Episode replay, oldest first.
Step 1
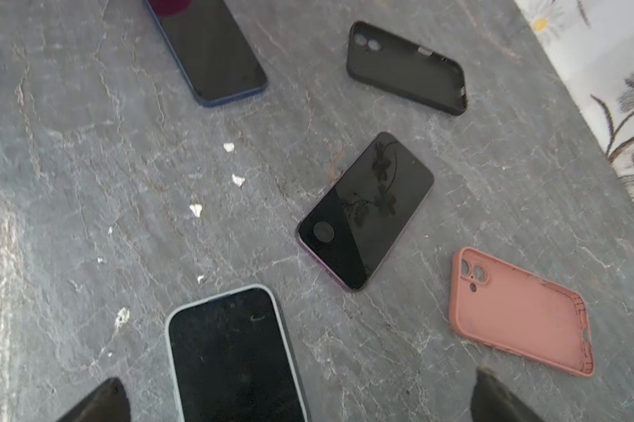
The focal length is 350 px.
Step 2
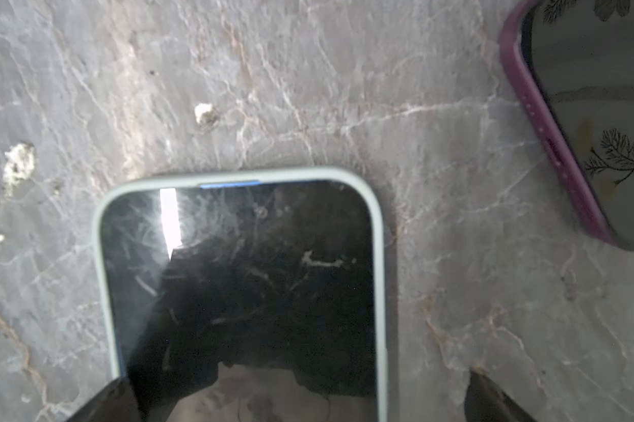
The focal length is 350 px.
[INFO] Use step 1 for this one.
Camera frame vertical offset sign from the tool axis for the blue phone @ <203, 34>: Up.
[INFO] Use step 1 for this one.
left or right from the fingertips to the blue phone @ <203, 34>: Left.
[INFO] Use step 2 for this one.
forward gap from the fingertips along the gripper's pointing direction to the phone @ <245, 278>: 0.010 meters.
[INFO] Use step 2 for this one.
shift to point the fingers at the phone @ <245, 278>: Left: 0.012 meters, up: 0.030 meters.
